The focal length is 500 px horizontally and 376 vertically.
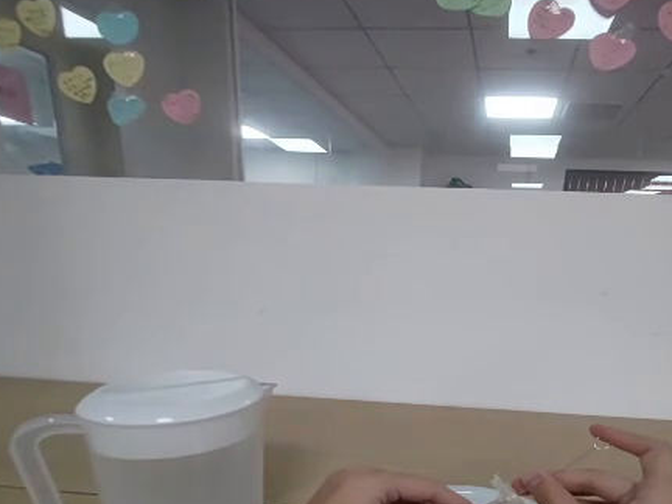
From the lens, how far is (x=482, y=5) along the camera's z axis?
2.787 ft

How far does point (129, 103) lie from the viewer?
44.26 inches

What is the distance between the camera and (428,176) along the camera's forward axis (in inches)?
218.96

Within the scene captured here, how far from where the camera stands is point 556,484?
0.674ft

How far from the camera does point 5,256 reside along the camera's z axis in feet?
4.381

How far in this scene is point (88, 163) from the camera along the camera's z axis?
2.289 metres

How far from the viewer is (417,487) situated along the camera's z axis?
22.1 cm

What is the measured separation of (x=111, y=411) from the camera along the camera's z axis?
1.334ft
